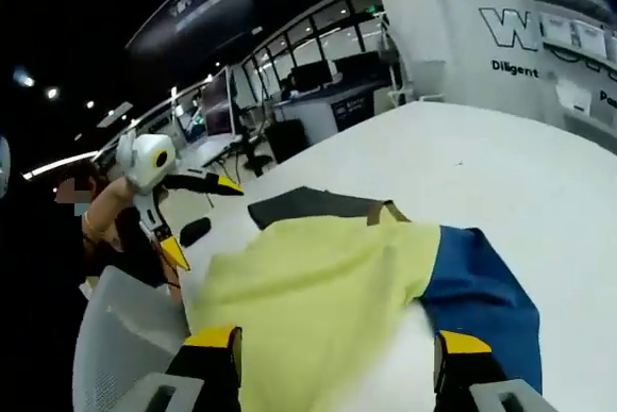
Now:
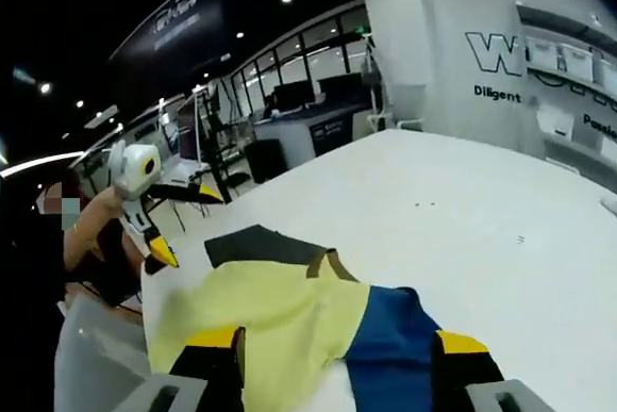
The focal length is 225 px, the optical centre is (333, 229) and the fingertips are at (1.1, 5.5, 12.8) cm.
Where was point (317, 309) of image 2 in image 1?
[387, 252]
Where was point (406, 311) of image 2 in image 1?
[475, 248]
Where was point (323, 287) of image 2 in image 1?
[390, 232]
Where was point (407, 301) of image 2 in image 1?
[474, 241]
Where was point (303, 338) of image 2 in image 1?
[376, 281]
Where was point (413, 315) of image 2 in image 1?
[481, 252]
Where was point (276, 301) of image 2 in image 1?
[338, 251]
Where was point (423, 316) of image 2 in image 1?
[491, 253]
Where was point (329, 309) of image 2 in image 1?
[400, 250]
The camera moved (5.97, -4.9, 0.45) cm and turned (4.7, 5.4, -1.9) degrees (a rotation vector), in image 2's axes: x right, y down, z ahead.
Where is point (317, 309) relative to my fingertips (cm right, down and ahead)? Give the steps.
Match in image 1: (387, 252)
Lens distortion: small
With the camera's turn undone = (387, 252) rotated by (-4.7, -5.4, 1.9) degrees = (364, 272)
Disparity in x = 364 − 317 = 47 px
Pixels from centre = 364 − 333 = 31 px
Depth = (focal length × move right − pixels from centre × move ahead) ÷ disparity = (225 × 5.97 − 31 × 0.45) ÷ 47 = (1343.25 − 13.95) ÷ 47 = 1329.3 ÷ 47 = 28.3 cm
Right of the camera ≈ -2.1 cm
Down from the camera ≈ 10.5 cm
From the fingertips = (right, down, depth) − fingertips = (-2.1, 10.5, 28.3) − (1.1, 5.5, 12.8) = (-3.2, 5.0, 15.5) cm
Would the fingertips close on that exact spot? no
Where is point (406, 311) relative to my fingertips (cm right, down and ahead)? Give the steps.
Match in image 1: (475, 248)
Lens distortion: too large to triangulate
Depth by eye ≈ 23.7 cm
Right of the camera ≈ 8.4 cm
Down from the camera ≈ 9.4 cm
From the fingertips = (right, down, depth) − fingertips = (8.4, 9.4, 23.7) − (1.1, 5.5, 12.8) = (7.3, 3.9, 10.9) cm
Would the fingertips close on that exact spot? no
